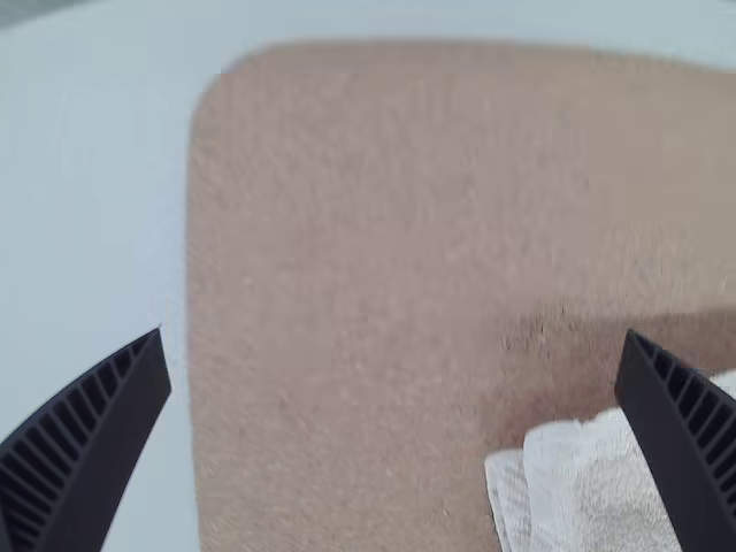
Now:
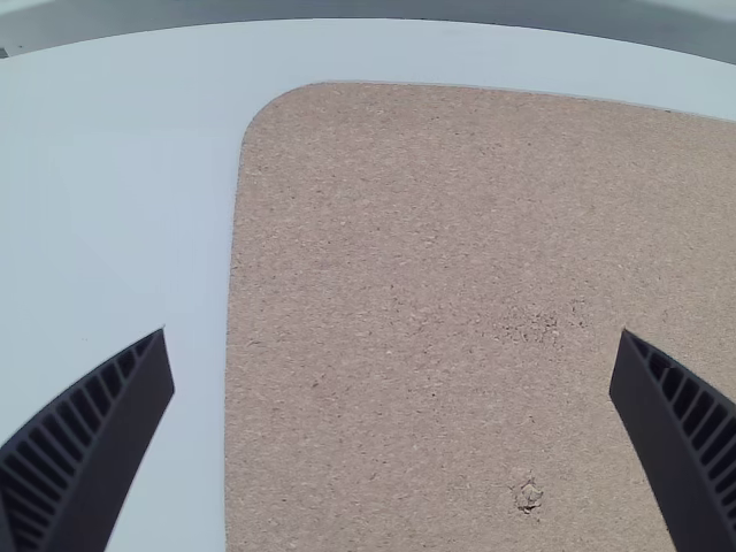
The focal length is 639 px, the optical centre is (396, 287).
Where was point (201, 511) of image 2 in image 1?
[174, 536]
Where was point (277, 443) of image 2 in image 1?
[244, 468]
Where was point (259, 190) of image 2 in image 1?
[207, 183]
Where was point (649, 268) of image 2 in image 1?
[651, 256]
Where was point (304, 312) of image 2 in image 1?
[263, 324]
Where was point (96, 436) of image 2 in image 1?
on the gripper
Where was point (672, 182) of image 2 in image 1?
[680, 152]
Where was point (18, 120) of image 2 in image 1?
out of view
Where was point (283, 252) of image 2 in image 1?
[237, 255]
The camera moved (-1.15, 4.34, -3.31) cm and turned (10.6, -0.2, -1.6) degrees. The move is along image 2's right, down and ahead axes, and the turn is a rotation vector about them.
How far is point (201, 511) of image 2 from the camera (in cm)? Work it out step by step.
Same point in image 1: (174, 536)
Lens distortion: too large to triangulate
Depth by eye ≈ 22.7 cm
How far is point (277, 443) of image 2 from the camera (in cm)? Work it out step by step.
Same point in image 1: (244, 468)
Lens distortion: too large to triangulate
Depth by eye ≈ 23.7 cm
